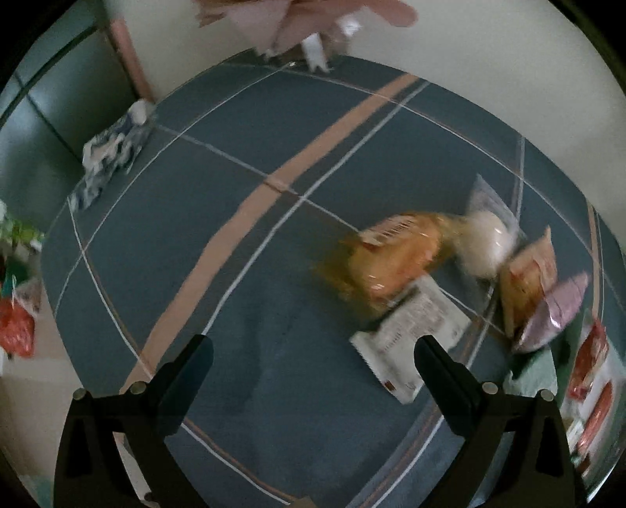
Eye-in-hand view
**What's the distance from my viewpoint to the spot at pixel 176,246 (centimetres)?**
20.2 cm

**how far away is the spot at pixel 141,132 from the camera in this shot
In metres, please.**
0.246 m

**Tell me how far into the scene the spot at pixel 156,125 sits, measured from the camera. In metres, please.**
0.295 m

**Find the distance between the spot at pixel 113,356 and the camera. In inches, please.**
6.5 in

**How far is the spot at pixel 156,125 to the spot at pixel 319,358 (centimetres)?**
43.5 cm

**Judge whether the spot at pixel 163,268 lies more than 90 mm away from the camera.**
Yes

